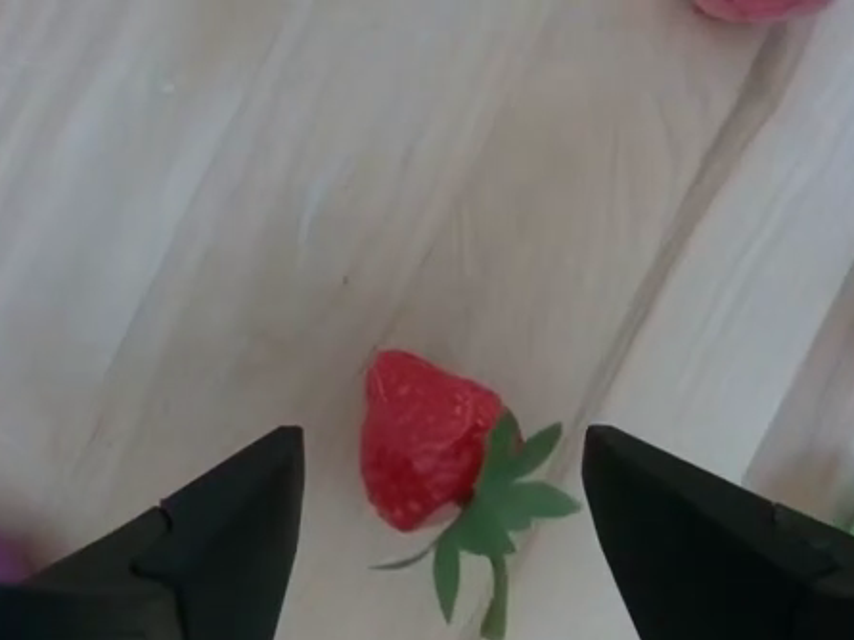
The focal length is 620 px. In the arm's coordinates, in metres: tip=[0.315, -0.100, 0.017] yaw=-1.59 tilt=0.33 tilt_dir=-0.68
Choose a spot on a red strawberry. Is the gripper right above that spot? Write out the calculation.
Red strawberry: pixel (431, 457)
Going straight down, the gripper lands at: (450, 458)
Offset right in the picture ~ -0.005 m
Offset up in the picture ~ 0.001 m
Picture right, in the arm's axes = (cos(yaw), sin(yaw)) = (cos(-1.59), sin(-1.59)) = (-0.019, -1.000)
Picture up, in the arm's axes = (-sin(yaw), cos(yaw)) = (1.000, -0.019)
Move = offset right * picture right + offset up * picture up = -0.005 * (-0.019, -1.000) + 0.001 * (1.000, -0.019) = (0.001, 0.005) m
Goal = tip + move = (0.315, -0.100) + (0.001, 0.005) = (0.316, -0.095) m
Distance to move = sqrt(0.001**2 + 0.005**2) = 0.005 m
Lined up (within 0.02 m)? 0.005 < 0.02, so yes
